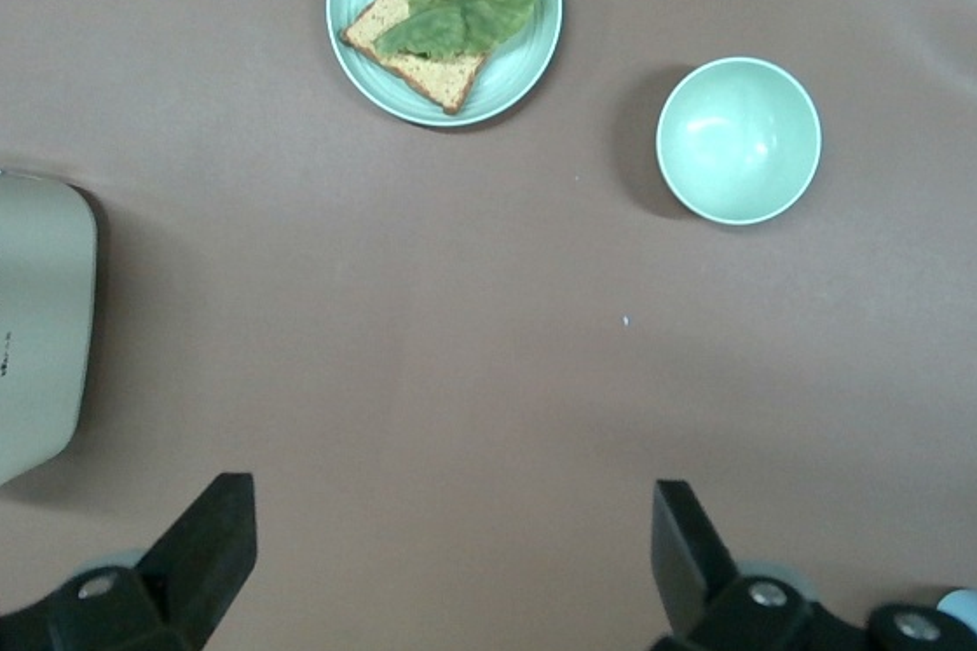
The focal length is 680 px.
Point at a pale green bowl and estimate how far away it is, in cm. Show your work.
Pixel: (738, 140)
Edge pixels: (680, 199), (798, 82)
Size in pixels = sqrt((798 - 680)^2 + (199 - 82)^2) = 166 px
Real size ≈ 13.3 cm
Distance = focal length * real size / size in pixels = 680 * 13.3 / 166 = 54.5 cm
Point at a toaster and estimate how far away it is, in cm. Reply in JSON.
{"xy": [13, 234], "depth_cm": 48.5}
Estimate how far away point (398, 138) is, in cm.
59.8
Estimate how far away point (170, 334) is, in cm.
60.5
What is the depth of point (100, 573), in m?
0.111
